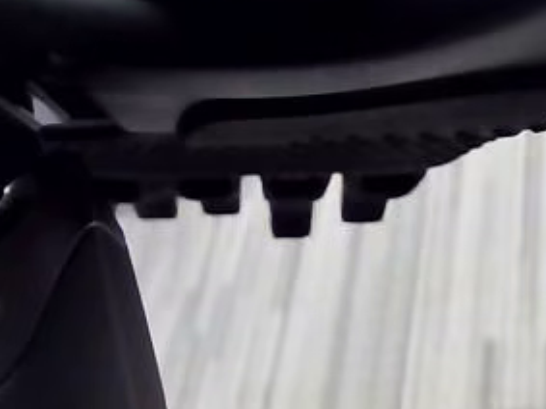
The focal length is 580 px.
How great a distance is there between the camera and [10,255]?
53 millimetres

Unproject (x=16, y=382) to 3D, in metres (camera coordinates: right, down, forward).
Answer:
(-0.024, 0.017, 0.052)

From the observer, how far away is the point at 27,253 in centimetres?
5.5

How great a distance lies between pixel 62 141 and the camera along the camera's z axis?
0.065 meters

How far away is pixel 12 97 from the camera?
59 mm

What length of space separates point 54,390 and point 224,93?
0.035m

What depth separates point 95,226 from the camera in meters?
0.064

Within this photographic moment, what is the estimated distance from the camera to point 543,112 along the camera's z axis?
7.1 cm

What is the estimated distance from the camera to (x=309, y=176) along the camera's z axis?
82 mm

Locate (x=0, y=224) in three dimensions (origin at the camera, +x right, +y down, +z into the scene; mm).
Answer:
(-26, 2, 54)

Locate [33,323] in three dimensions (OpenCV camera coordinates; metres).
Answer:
(-0.023, 0.011, 0.053)

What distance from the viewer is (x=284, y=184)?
0.086 meters

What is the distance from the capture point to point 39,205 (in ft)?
0.190
